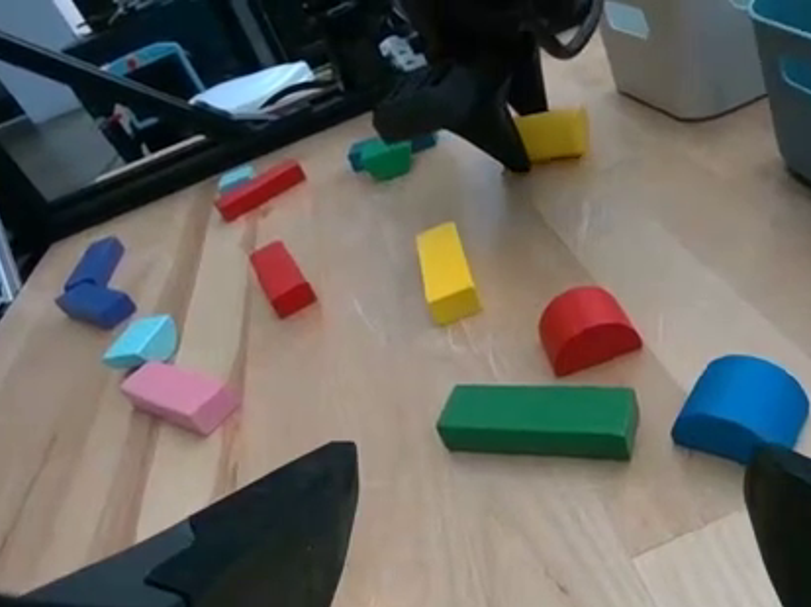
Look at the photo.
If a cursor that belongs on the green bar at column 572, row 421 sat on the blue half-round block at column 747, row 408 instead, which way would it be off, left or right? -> right
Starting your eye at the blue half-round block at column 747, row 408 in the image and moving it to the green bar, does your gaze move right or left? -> left
